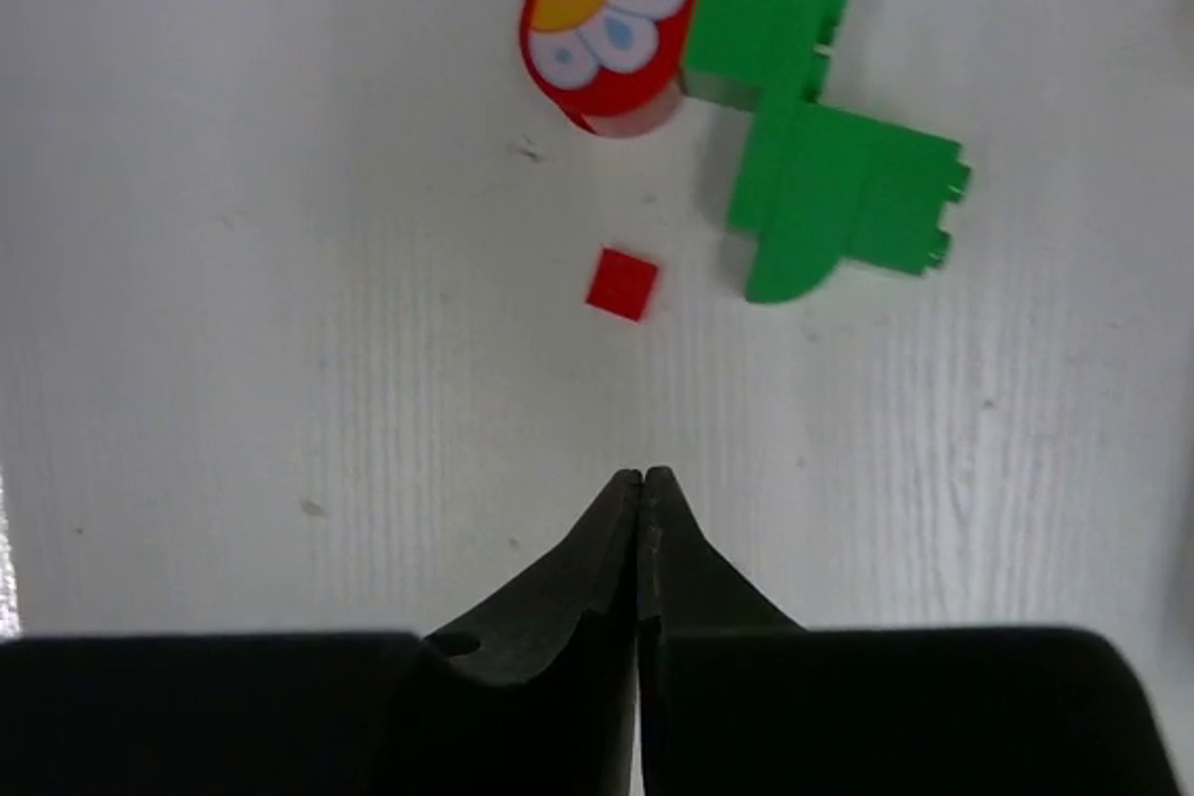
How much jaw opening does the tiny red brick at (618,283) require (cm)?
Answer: Maybe 1.6 cm.
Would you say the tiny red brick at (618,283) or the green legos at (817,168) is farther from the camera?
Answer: The tiny red brick.
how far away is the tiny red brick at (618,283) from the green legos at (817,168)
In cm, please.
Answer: I'd say 6.3 cm.
